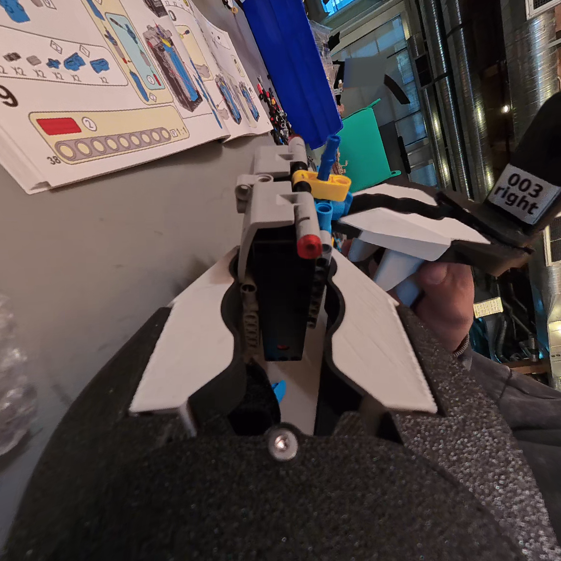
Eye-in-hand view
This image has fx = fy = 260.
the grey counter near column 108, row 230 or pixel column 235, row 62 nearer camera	grey counter near column 108, row 230
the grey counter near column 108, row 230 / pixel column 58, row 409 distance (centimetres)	7.1
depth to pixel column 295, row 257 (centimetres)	9.9
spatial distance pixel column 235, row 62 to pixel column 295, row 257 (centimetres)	37.2
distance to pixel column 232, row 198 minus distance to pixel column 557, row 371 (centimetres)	-368.6
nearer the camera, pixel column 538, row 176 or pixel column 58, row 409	pixel column 58, row 409
